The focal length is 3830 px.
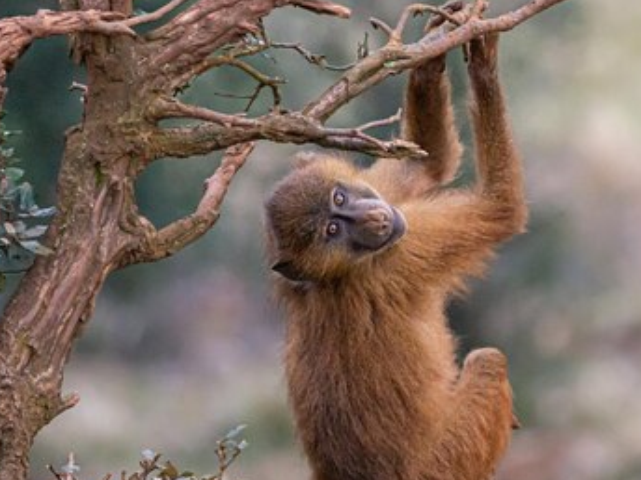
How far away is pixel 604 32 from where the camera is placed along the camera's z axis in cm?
5555

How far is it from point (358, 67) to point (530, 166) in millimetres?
30663

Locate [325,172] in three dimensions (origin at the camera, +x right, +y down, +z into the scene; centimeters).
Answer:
(1, -21, 1199)

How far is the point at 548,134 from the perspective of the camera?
46.7 metres

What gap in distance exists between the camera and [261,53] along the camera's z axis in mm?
8736

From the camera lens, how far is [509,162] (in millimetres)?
11996

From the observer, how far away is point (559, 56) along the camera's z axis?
4284cm

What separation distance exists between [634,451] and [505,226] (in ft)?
73.6

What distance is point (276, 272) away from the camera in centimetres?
1169

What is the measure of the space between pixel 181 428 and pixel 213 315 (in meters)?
6.63

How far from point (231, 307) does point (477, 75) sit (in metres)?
34.2

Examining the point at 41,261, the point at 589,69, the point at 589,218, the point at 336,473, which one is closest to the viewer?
the point at 41,261

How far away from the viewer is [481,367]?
38.6ft

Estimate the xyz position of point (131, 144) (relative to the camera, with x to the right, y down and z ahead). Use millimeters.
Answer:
(-408, -207, 8268)

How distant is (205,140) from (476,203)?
3977 mm

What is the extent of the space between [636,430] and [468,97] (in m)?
24.0

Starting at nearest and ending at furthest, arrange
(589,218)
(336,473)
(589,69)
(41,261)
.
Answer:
(41,261) → (336,473) → (589,218) → (589,69)

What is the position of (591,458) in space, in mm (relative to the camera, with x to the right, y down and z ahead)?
(2486, 2008, 35065)

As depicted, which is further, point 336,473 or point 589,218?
point 589,218

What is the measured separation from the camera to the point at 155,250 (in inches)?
330

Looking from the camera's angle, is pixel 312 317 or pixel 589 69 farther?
pixel 589 69

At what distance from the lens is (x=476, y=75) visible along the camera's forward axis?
11.3 m
